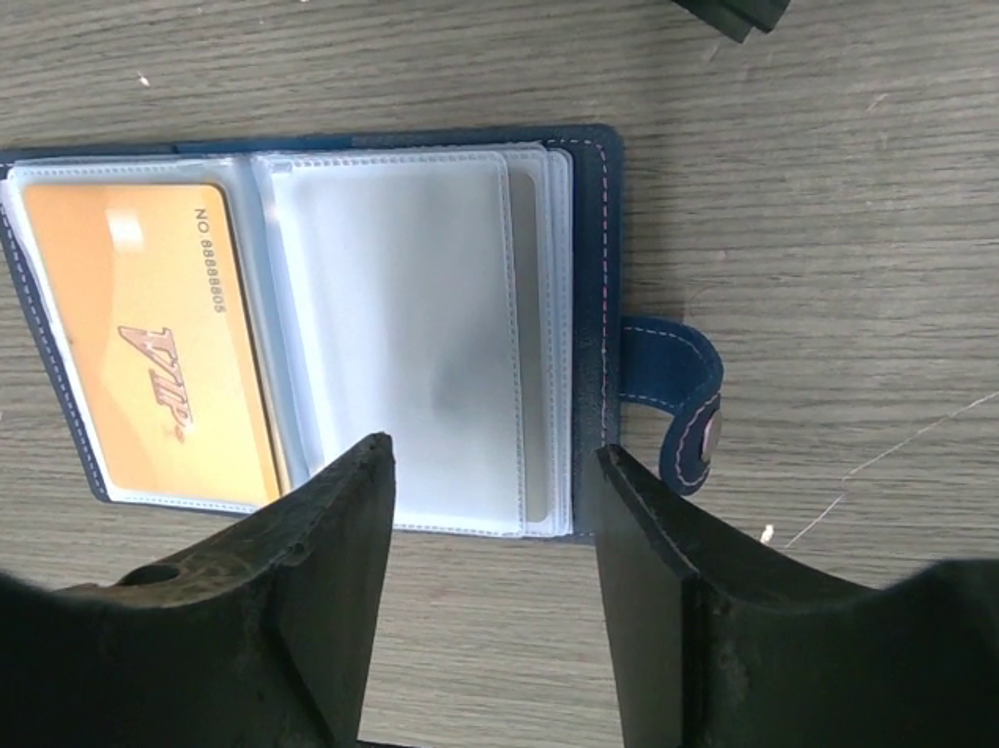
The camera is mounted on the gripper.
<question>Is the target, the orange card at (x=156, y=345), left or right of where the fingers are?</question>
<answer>Left.</answer>
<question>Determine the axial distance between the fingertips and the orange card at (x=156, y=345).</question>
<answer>0.034 metres.</answer>
